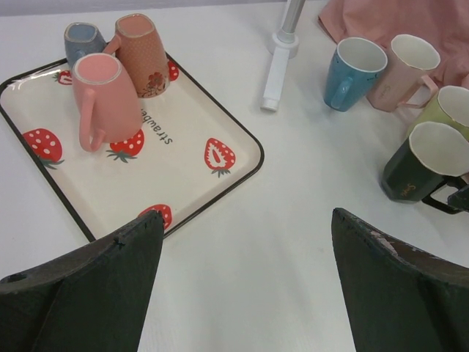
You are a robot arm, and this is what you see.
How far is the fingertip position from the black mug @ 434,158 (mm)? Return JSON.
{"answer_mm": 362}
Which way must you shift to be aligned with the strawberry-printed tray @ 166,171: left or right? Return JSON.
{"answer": "left"}
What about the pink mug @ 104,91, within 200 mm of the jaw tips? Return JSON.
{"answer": false}
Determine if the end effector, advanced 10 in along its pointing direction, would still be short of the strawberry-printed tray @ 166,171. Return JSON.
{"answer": false}
